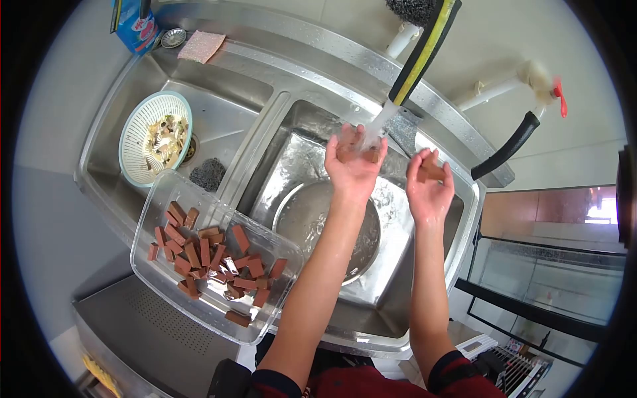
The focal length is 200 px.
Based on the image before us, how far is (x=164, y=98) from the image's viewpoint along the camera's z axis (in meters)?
0.429

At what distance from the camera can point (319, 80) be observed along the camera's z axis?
388 millimetres

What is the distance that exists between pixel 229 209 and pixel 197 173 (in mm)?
251

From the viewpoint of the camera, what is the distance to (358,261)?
0.512 meters

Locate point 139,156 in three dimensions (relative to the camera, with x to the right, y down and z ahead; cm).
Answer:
(-61.7, -13.9, 46.5)

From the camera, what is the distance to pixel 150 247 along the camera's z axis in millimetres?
294

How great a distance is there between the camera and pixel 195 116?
53.8cm

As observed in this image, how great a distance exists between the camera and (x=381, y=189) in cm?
61.1

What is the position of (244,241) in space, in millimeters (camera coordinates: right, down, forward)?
(-139, 78, 338)

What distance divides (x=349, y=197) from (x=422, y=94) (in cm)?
26.0

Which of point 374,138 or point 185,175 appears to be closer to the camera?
point 374,138

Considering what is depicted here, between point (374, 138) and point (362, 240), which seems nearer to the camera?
point (374, 138)

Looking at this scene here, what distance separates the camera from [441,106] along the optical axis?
32.8 centimetres

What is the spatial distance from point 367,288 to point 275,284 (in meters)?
0.370

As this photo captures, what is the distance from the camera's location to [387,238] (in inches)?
24.47

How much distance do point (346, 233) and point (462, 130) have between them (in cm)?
33.7

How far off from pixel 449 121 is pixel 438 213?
212 mm

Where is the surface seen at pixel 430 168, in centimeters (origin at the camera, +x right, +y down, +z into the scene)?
(17.2, -4.6, 29.1)

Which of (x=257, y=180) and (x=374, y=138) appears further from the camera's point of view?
(x=257, y=180)

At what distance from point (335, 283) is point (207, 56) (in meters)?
0.538

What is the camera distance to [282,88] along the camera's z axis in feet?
1.231
